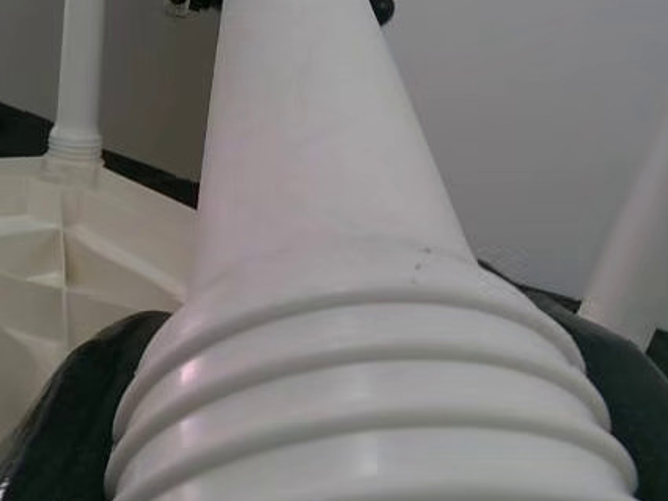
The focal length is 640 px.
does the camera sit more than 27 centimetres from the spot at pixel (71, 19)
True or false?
True.

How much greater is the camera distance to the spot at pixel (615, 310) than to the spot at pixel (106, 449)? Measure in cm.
About 25.2 centimetres.

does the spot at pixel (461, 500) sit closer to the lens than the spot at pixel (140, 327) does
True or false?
True.

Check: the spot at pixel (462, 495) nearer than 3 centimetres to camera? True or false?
False.

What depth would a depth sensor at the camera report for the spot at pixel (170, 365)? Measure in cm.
About 5.9 centimetres.

